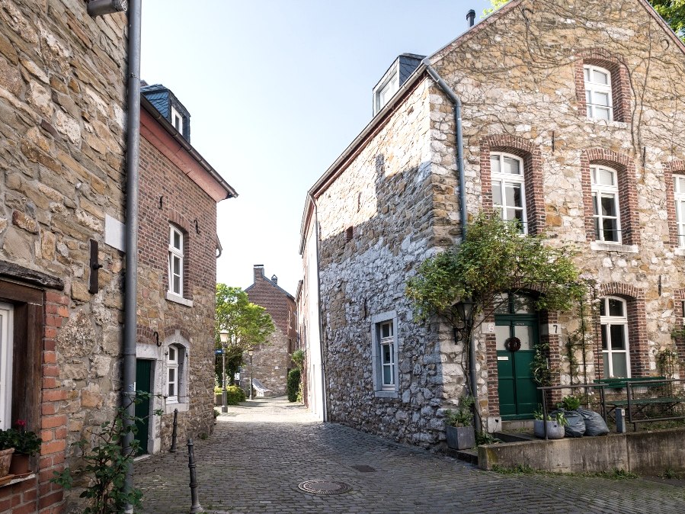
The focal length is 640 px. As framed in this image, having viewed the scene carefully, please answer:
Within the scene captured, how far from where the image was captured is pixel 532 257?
10308mm

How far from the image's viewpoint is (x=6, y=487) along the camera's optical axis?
3635 mm

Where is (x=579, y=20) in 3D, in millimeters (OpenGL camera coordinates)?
(4414, 4415, -12437)

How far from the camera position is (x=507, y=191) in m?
11.6

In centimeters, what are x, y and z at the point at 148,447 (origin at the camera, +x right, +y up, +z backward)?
(-316, -311, -1030)

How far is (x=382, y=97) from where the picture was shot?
15023 mm

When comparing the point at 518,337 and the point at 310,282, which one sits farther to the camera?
the point at 310,282

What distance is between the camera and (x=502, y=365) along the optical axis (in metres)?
11.1

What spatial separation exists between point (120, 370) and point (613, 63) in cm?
1115

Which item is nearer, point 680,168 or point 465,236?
point 465,236

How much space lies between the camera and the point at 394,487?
7976 mm

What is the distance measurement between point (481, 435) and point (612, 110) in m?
6.90

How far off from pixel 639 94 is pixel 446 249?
547 centimetres

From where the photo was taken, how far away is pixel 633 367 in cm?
1193

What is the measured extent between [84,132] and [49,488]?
2.62 m

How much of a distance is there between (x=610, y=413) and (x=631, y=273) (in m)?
2.57

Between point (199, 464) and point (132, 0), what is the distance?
21.1ft

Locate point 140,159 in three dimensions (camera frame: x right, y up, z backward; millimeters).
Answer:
(-3187, 1546, -9954)

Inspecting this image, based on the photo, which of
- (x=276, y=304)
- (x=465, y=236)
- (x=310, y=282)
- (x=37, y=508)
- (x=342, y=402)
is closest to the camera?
(x=37, y=508)

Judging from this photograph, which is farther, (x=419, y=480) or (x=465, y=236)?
(x=465, y=236)

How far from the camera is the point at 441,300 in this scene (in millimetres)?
10079

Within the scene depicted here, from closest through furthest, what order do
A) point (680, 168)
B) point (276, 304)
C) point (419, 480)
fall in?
point (419, 480), point (680, 168), point (276, 304)

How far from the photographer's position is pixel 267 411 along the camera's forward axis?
82.9ft
